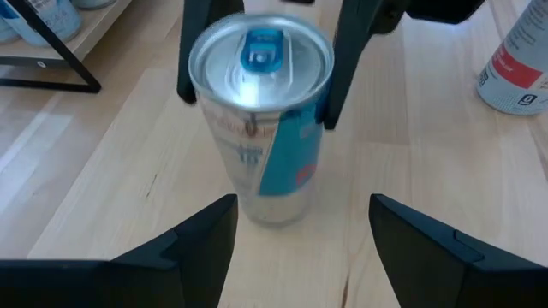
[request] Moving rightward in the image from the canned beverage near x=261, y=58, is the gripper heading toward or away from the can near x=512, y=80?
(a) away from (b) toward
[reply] b
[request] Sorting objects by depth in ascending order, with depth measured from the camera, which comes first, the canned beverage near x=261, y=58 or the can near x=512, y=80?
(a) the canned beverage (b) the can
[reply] a
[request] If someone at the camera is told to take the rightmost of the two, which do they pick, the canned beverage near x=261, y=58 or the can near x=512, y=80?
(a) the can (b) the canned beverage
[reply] a
